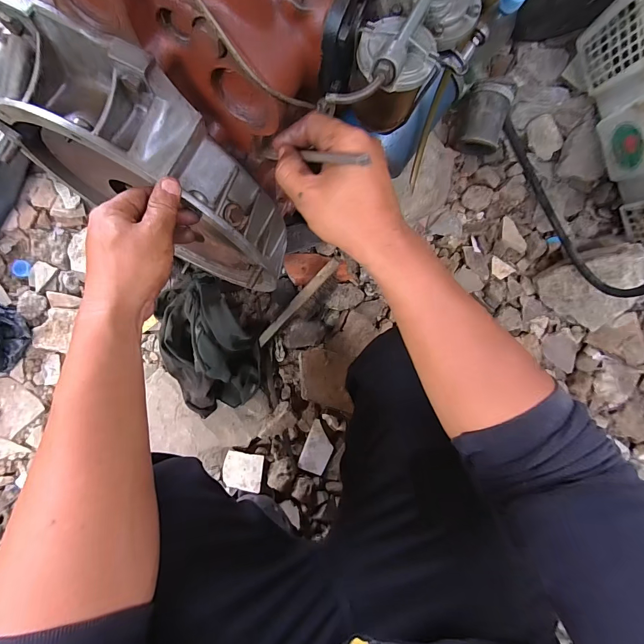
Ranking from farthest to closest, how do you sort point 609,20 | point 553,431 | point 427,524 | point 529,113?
point 529,113, point 609,20, point 427,524, point 553,431

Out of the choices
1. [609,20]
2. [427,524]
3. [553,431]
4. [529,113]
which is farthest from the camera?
[529,113]

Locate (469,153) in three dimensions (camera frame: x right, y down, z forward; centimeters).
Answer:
(29.0, -33.8, 70.2)

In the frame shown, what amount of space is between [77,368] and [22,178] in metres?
0.69

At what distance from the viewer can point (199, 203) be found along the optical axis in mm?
299

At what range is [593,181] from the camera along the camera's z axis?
0.72m

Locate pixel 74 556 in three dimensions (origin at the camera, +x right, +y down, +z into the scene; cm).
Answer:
(-13.8, 12.9, 19.0)

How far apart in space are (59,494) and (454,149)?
0.81m

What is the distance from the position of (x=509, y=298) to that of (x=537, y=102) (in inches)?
15.03

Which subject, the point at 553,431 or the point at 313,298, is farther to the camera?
the point at 313,298

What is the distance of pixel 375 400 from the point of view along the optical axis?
1.307 ft

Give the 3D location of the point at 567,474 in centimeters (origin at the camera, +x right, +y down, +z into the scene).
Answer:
(15.3, 9.5, 23.6)

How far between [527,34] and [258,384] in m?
0.81

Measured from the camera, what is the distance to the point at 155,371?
665 mm

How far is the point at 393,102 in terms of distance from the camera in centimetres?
26.6

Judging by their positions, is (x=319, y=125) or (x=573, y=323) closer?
(x=319, y=125)

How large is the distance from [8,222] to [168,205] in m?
0.64

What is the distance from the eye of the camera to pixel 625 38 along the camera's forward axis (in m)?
0.54

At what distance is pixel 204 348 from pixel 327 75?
0.42 meters

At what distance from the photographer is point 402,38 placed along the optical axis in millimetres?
230

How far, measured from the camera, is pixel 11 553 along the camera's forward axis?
18.5 cm

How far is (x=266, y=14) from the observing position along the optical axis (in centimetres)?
24.0
